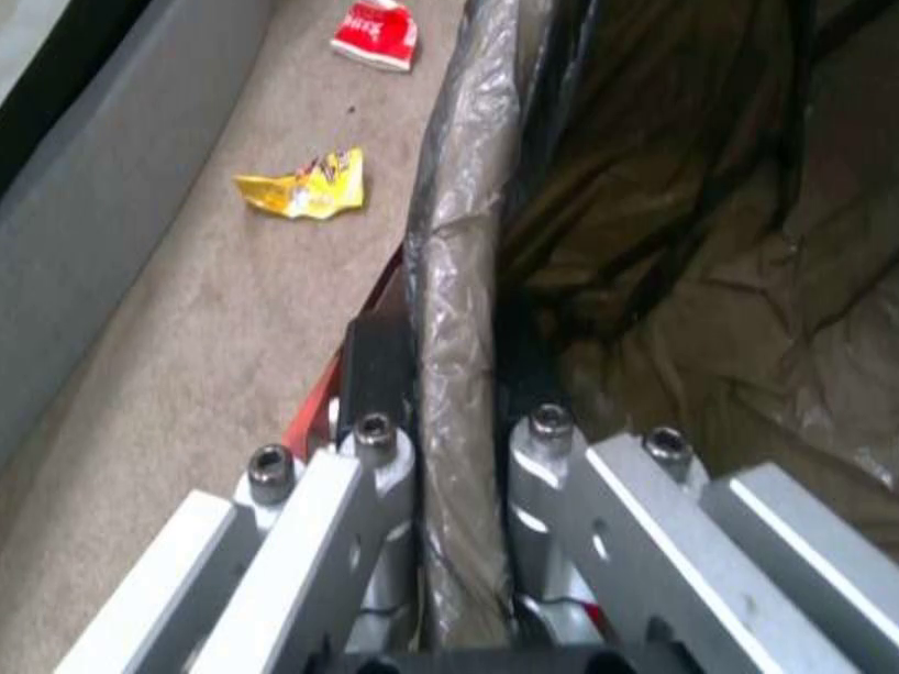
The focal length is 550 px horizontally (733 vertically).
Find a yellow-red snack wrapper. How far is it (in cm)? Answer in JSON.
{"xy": [326, 188], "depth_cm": 85.9}
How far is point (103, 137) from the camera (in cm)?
73.7
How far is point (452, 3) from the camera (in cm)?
106.3
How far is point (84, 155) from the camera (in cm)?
71.1
